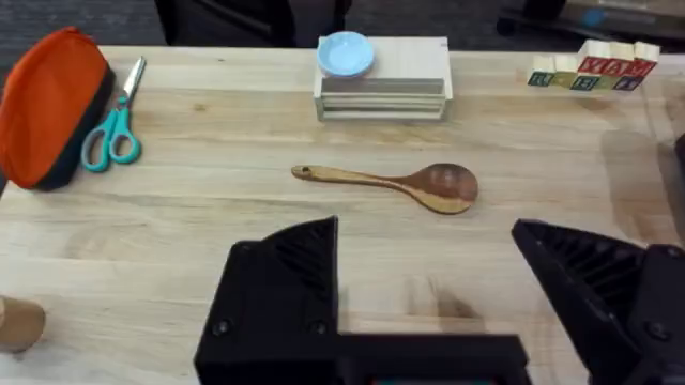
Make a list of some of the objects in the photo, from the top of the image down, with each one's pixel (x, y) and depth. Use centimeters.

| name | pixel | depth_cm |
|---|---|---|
| light blue bowl | [345, 54] | 53.6 |
| wooden letter block | [622, 55] | 52.0 |
| wooden letter block | [594, 56] | 52.2 |
| wooden letter block | [647, 56] | 51.8 |
| wooden letter block | [542, 73] | 55.5 |
| wooden letter block | [565, 76] | 55.6 |
| white wooden box | [409, 78] | 52.9 |
| wooden letter block | [582, 81] | 55.6 |
| wooden letter block | [627, 82] | 55.3 |
| wooden letter block | [605, 82] | 55.6 |
| orange pouch | [61, 88] | 53.3 |
| teal scissors | [115, 128] | 56.3 |
| wooden spoon | [443, 188] | 49.8 |

